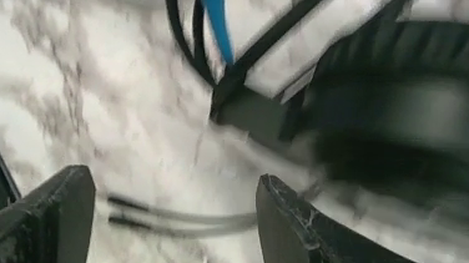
Would turning the camera right swing it away from or toward the black headphones?
Answer:
toward
If you guide a person facing the camera toward the black headphones by clock directions, with 12 straight ahead, is it closer to 9 o'clock or 3 o'clock?
Answer:
9 o'clock
